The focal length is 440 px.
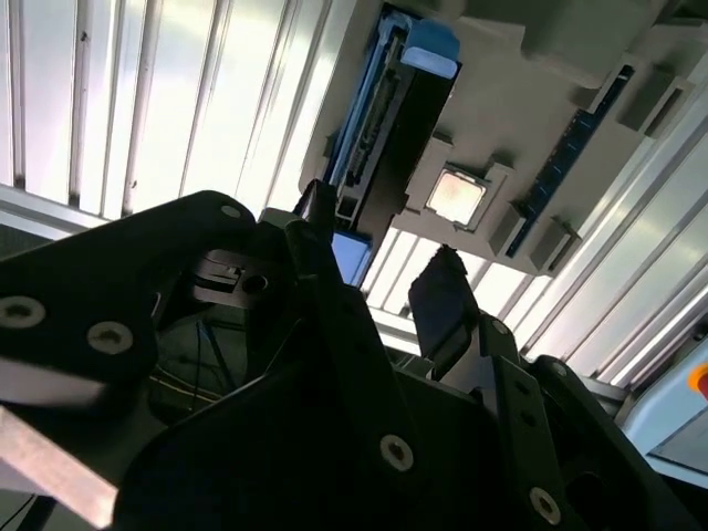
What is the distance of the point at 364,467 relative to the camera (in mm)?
61

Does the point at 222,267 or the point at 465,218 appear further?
the point at 465,218

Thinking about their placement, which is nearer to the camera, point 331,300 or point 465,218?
point 331,300

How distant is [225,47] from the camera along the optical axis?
10.93 inches

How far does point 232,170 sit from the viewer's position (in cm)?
32.1

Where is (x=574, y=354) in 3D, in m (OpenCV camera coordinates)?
(0.206, 0.084, 0.403)

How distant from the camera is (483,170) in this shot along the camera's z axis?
304 mm

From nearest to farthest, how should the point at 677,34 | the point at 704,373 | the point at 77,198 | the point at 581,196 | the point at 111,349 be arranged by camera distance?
the point at 111,349 < the point at 677,34 < the point at 581,196 < the point at 77,198 < the point at 704,373

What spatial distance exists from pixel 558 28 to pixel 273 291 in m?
0.121

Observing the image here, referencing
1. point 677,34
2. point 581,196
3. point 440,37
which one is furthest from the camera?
point 581,196

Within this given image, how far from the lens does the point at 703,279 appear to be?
1.170 feet

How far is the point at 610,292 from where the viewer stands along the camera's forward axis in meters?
0.366

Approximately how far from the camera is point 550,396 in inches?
4.21

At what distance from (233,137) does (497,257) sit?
21.5cm

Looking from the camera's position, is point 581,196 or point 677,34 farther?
point 581,196

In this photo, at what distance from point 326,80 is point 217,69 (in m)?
0.072

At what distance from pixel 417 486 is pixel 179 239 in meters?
0.063

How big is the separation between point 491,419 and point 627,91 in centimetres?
27.3

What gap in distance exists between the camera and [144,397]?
2.62 inches

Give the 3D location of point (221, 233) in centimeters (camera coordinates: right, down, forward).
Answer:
(-2.8, -0.6, 9.6)

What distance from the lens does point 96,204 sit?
0.338m

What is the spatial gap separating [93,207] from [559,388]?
1.151ft

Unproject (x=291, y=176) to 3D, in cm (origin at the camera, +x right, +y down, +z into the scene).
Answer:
(-4.4, -6.4, 32.2)
